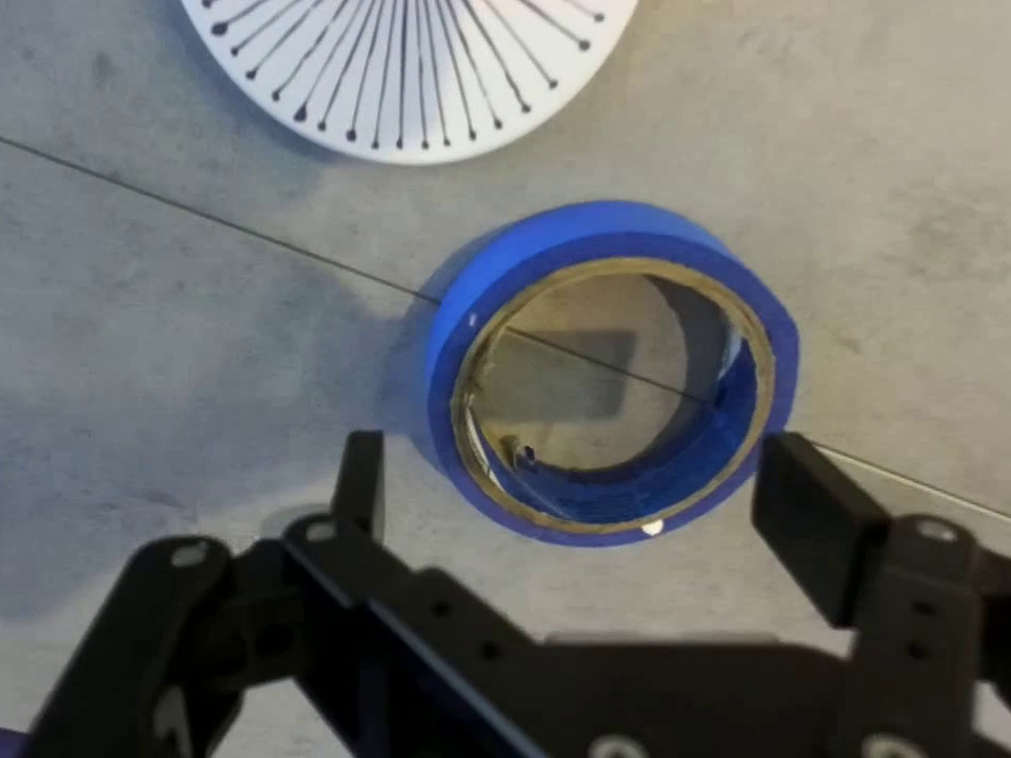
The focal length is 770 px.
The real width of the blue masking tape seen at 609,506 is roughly 3.7 in.
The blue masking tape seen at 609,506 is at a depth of 9.0 in.
